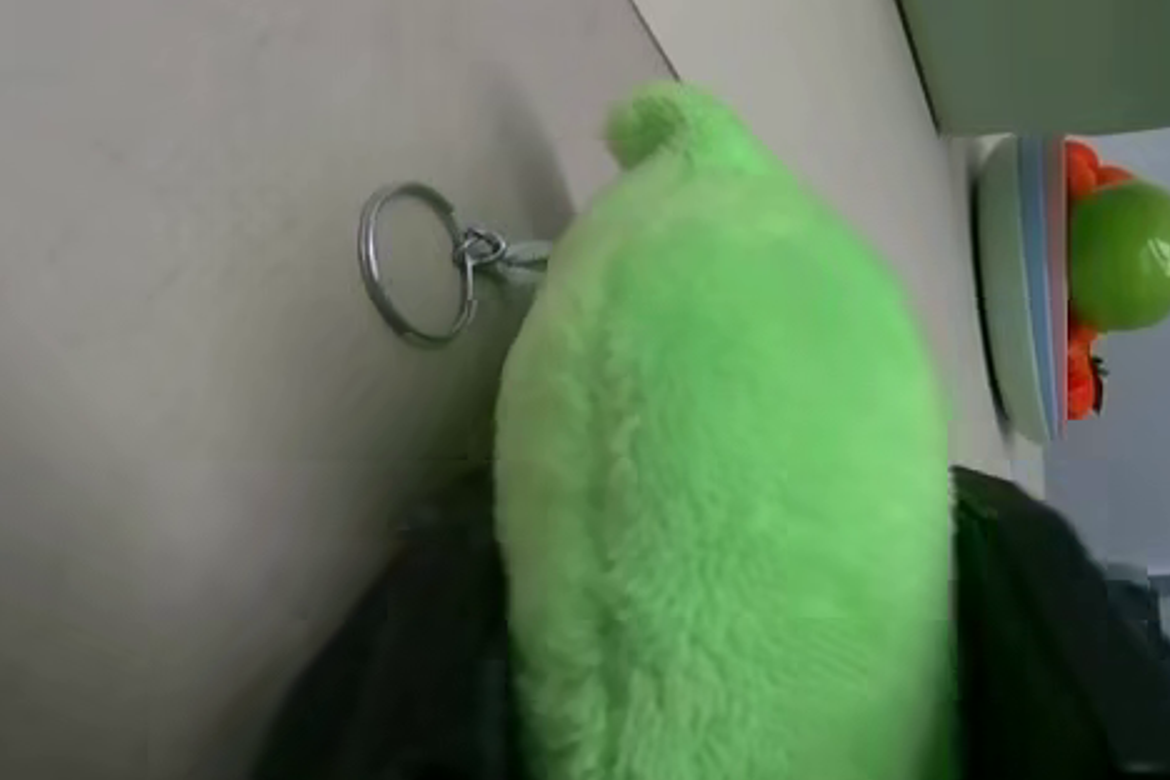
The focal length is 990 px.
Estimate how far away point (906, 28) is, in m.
0.364
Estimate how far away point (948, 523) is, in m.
0.077
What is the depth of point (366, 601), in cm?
7.5
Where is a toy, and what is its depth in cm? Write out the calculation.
Location: (723, 476)
Opposite edges: (508, 565), (949, 538)
Size in the image = sqrt((949 - 508)**2 + (565 - 538)**2) = 442 px
Real size ~ 3.3 cm
Distance = focal length * real size / size in the image = 990 * 3.3 / 442 = 7.4 cm
